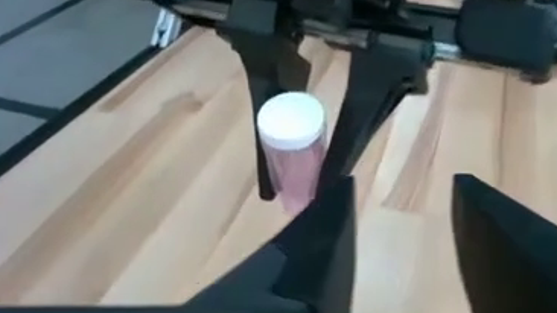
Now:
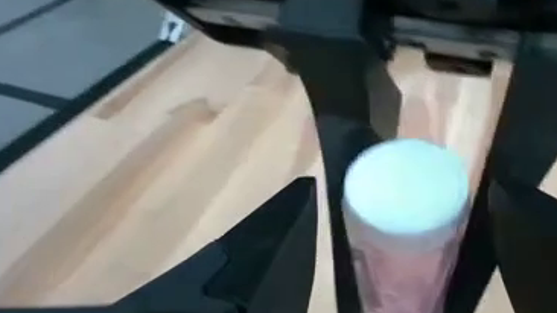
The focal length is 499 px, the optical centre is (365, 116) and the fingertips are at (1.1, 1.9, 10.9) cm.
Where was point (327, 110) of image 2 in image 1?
[253, 73]
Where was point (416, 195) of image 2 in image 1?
[297, 121]
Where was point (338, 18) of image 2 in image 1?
[261, 20]
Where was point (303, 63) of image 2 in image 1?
[241, 45]
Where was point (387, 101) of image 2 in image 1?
[294, 67]
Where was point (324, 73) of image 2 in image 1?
[254, 52]
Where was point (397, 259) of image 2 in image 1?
[291, 157]
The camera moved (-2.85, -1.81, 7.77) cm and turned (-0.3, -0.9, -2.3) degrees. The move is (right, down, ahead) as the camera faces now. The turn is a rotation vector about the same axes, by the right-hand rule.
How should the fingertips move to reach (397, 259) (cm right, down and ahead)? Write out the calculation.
Same point in image 1: (291, 157)
Lens distortion: small
Without the rotation = (291, 157) rotated by (0.3, 0.9, 2.3) degrees = (297, 151)
Parallax in y = 151 - 259 = -108 px
Pixels from centre = 151 - 116 = 35 px
Depth = (focal length · move down - pixels from centre · move ahead) / parallax = (499 · (-1.81) - 35 · 7.77) / (-108) = (-903.19 - 271.95) / (-108) = -1175.14 / (-108) = 10.9 cm
Right of the camera = (x - centre x) · depth / focal length = (397 - 365) · 10.9 / 499 = 0.7 cm
Down from the camera = (y - centre y) · depth / focal length = (259 - 116) · 10.9 / 499 = 3.1 cm
From the fingertips = (right, down, depth) - fingertips = (0.7, 3.1, 10.9) - (1.1, 1.9, 10.9) = (-0.4, 1.2, 0.0) cm
Between the fingers? maybe
